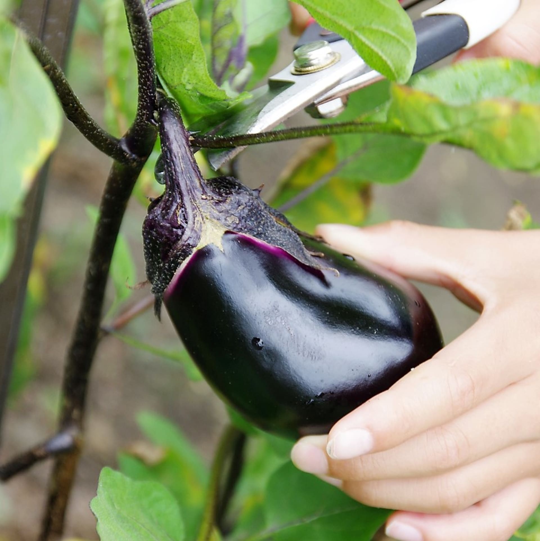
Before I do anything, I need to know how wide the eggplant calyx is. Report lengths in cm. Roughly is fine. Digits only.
6

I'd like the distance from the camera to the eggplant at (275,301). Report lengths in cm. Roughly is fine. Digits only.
34

